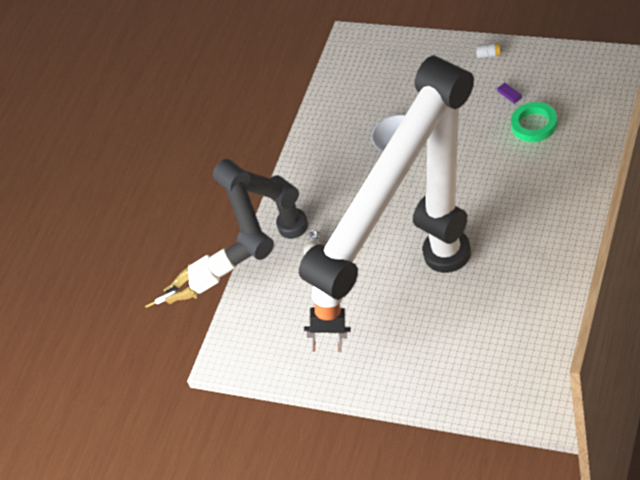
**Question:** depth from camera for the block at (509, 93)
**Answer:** 12.1 feet or so.

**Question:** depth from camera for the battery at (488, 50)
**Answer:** 12.4 feet or so.

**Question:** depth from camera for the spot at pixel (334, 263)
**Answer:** 9.9 feet or so.

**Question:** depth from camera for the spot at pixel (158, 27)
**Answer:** 17.1 feet or so.

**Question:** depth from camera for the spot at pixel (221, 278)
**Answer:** 14.6 feet or so.

